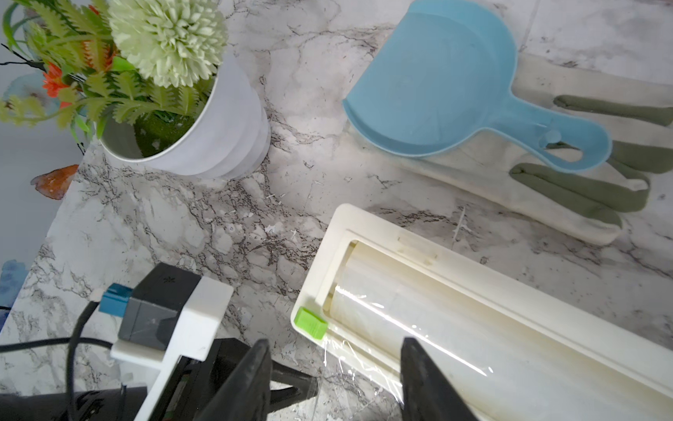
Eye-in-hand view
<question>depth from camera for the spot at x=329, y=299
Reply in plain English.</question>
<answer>Looking through the camera, the spot at x=329, y=299 is about 19 centimeters away.</answer>
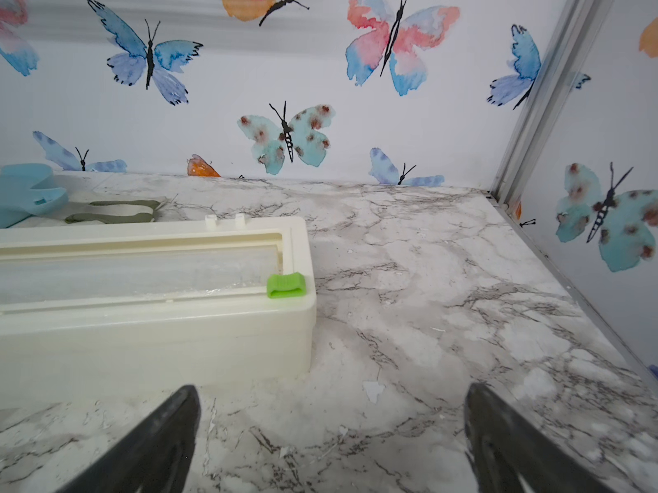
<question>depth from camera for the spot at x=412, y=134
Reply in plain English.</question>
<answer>Looking through the camera, the spot at x=412, y=134 is about 45 centimeters away.</answer>
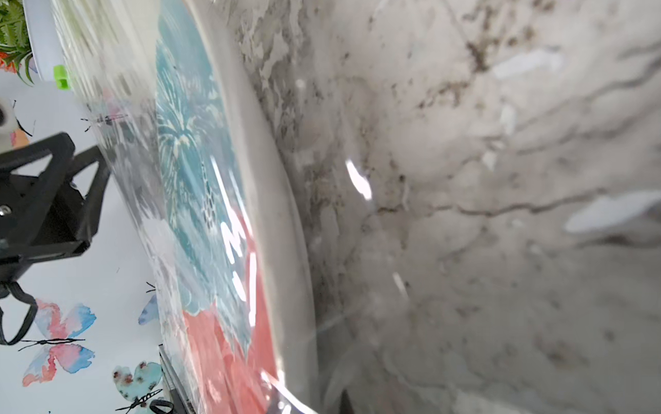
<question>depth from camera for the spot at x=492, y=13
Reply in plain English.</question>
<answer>Looking through the camera, the spot at x=492, y=13 is about 7 centimeters away.</answer>
